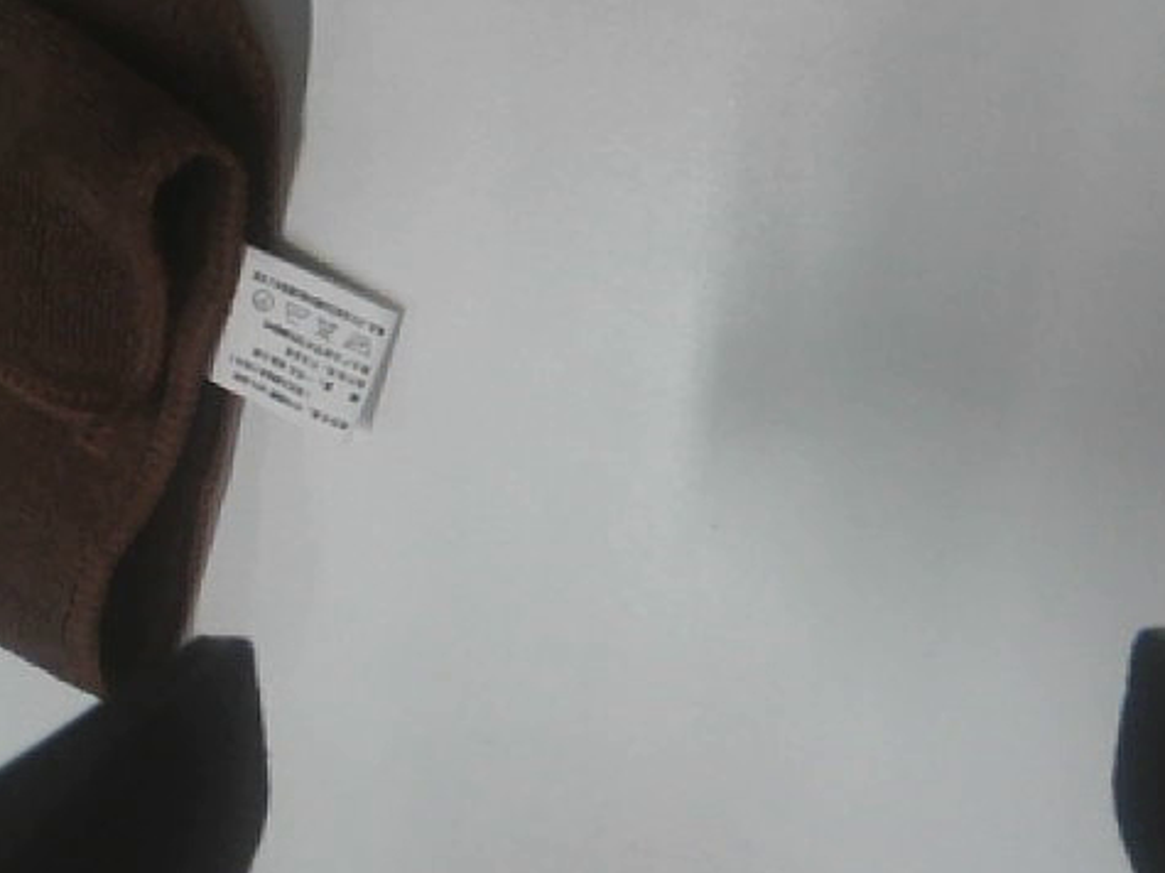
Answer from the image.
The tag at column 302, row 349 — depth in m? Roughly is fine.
0.21

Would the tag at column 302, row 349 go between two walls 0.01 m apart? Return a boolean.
False

